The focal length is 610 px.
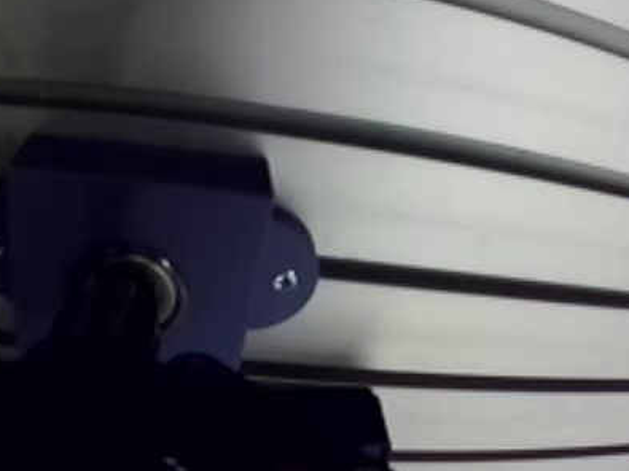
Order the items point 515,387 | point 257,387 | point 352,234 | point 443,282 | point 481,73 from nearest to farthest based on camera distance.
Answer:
point 257,387
point 481,73
point 352,234
point 443,282
point 515,387

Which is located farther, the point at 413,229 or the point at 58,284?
the point at 413,229

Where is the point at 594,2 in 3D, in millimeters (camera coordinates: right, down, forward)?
(93, -75, 173)

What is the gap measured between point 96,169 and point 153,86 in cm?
3.0

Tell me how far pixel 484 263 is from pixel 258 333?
8.7cm

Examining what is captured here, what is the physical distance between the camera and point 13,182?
0.153 metres

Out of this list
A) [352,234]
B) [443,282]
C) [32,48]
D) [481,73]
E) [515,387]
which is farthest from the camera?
[515,387]

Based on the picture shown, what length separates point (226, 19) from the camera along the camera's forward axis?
0.535 feet

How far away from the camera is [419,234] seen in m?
0.209

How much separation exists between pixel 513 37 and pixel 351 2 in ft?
0.174

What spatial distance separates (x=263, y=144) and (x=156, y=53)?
0.043 m

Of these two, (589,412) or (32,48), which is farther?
(589,412)

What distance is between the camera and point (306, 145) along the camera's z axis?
187mm

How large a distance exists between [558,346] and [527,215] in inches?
2.85

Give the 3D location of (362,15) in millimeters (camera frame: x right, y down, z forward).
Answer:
(15, -63, 168)

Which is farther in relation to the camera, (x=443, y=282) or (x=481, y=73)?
(x=443, y=282)

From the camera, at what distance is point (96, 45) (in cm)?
16.1

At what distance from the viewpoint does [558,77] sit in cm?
18.5

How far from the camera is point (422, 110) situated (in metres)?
0.185

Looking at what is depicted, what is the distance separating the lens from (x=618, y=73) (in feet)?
0.613

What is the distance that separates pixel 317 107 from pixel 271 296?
6.4 cm

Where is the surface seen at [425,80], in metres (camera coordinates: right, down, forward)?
(0.035, -0.047, 0.180)

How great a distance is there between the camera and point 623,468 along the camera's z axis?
315 millimetres
